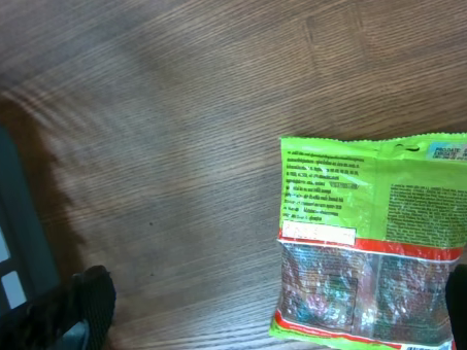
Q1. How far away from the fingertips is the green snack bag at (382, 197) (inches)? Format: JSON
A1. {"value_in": 5.6}

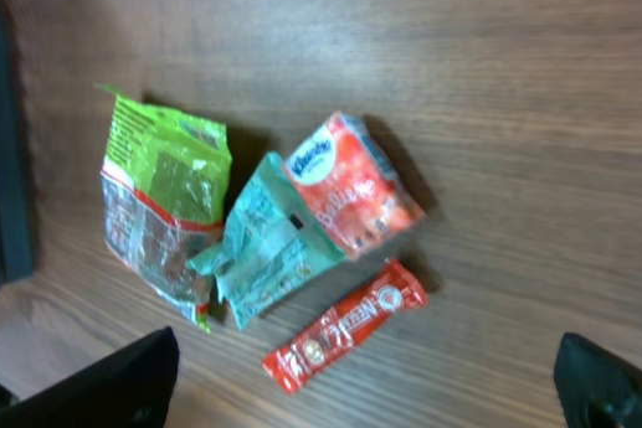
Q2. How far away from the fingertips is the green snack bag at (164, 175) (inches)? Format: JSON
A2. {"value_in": 10.0}

